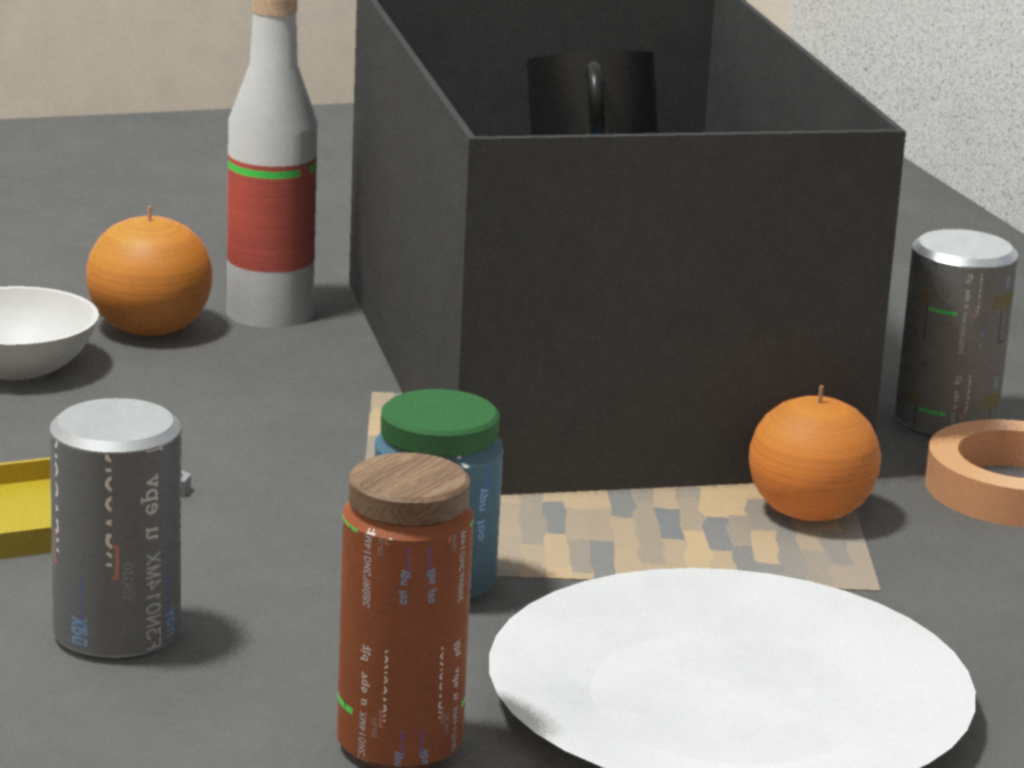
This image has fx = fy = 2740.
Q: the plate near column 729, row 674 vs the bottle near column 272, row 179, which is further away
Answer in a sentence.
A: The farther one is the bottle.
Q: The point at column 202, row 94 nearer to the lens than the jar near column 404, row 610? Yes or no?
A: No
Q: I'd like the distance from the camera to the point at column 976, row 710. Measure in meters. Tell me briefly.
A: About 1.40 m.
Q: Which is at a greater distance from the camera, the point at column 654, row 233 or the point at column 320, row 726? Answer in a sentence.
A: I think the point at column 654, row 233.
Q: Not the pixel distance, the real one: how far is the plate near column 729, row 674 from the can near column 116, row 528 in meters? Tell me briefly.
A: Somewhere around 0.32 m.
